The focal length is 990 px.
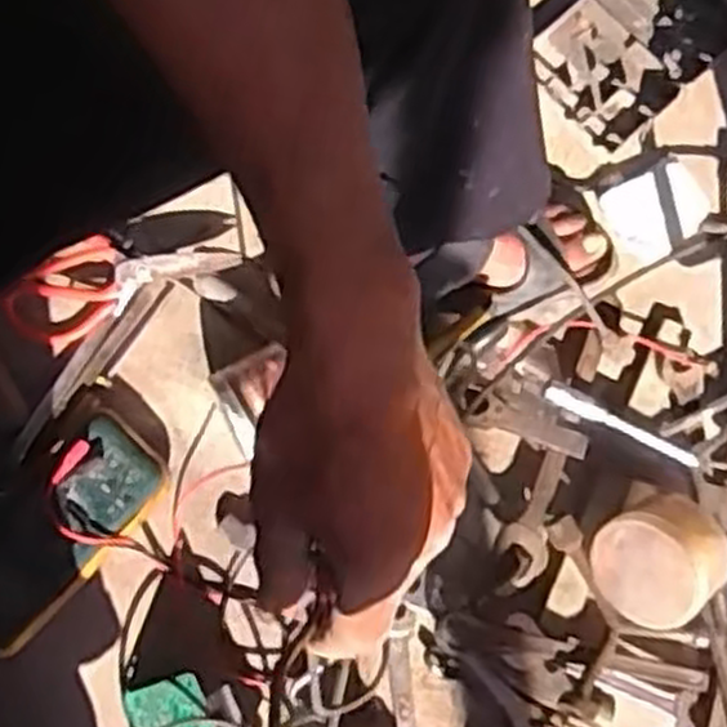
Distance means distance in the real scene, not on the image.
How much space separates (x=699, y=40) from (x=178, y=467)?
0.617 m

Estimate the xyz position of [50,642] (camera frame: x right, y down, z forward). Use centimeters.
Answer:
(-25.0, 22.0, 79.5)

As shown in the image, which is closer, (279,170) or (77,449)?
(279,170)

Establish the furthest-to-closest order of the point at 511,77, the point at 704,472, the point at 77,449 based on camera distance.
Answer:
the point at 704,472 > the point at 77,449 > the point at 511,77

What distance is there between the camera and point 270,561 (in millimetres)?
419

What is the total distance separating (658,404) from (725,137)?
0.266 meters

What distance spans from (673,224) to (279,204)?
0.637 metres

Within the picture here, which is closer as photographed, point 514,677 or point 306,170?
point 306,170

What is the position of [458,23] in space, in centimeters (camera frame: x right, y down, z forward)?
(5.1, -18.2, 51.9)

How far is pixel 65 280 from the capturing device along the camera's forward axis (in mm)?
832

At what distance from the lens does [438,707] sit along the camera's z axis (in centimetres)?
82.6

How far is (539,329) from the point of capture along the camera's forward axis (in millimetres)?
856

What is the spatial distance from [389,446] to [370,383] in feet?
0.080

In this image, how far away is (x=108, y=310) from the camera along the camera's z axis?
0.831 metres

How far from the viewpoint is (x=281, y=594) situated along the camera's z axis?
42.2 centimetres

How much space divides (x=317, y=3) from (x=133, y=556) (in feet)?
1.858

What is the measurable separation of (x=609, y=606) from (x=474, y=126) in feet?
1.363

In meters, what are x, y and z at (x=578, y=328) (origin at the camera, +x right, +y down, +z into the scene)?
(0.180, -0.033, 0.868)

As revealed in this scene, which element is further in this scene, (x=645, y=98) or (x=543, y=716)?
(x=645, y=98)

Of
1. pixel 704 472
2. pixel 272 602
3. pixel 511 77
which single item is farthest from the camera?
pixel 704 472

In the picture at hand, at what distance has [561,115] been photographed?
0.909 metres

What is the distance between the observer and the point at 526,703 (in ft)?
2.724

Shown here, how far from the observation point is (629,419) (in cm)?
85.7
